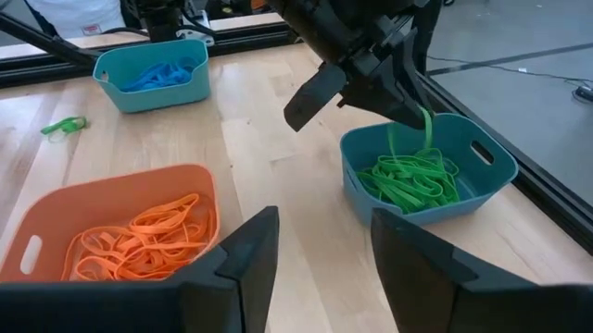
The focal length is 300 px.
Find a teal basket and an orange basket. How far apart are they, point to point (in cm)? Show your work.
Teal basket: pixel (122, 63), depth ≈ 45.4 cm
Orange basket: pixel (81, 207), depth ≈ 27.3 cm
Offset in the image plane ≈ 20.7 cm
Depth offset = 45.4 − 27.3 = 18.1 cm
Total distance = √(offset in the image plane² + depth offset²) = √(20.7² + 18.1²) = 27.5 cm
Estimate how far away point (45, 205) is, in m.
0.252
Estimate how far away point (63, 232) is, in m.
0.266
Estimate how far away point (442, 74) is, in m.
2.134
